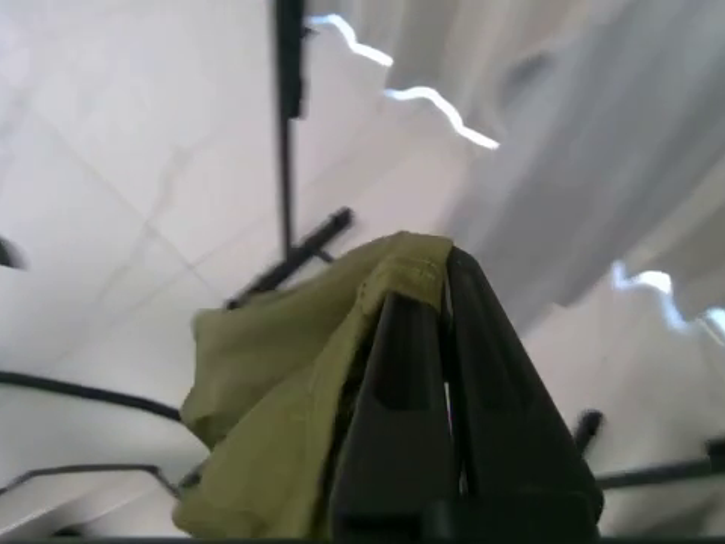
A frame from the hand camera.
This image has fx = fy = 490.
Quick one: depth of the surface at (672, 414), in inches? 41.9 inches.
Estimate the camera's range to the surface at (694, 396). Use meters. 1.094 meters.
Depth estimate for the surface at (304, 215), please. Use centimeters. 118.6 centimeters.
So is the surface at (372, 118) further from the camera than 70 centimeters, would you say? Yes.
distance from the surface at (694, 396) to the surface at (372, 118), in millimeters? 1076 millimeters.
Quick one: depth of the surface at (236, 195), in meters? 1.186 meters.
